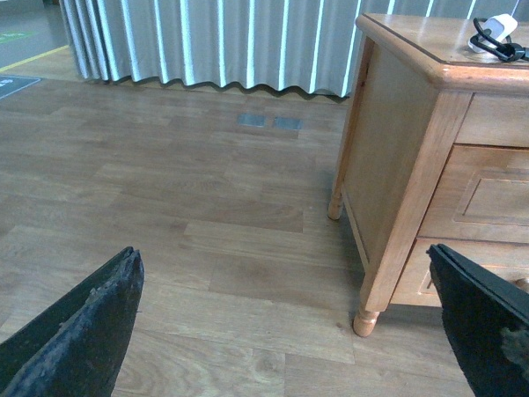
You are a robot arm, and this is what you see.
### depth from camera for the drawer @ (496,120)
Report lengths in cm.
The drawer @ (496,120) lies at roughly 40.1 cm from the camera.

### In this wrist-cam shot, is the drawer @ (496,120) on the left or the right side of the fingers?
The lateral correction needed for the drawer @ (496,120) is to the right.

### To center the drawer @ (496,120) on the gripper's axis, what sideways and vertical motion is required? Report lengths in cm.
To line the gripper up with the drawer @ (496,120) in its own frame, it should move 27.9 cm right and 6.3 cm down.

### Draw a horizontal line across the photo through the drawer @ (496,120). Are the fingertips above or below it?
The fingertips appear below the drawer @ (496,120) in the photo.

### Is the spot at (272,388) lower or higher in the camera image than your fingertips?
In the camera image, the spot at (272,388) appears lower than the fingertips.

